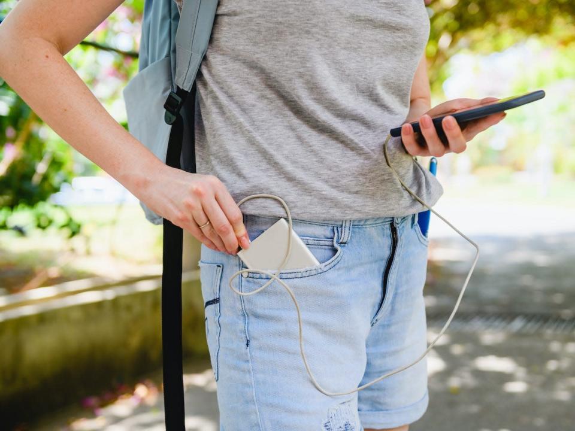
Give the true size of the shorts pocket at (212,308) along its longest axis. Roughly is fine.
5 inches, roughly.
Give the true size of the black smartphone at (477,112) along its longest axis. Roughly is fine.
7 inches, roughly.
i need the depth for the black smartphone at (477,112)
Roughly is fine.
41 inches, roughly.
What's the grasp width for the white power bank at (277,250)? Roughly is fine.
I'd put it at 2 inches.
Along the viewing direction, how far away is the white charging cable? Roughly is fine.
Close to 41 inches.
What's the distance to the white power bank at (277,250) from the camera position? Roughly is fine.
Somewhere near 42 inches.
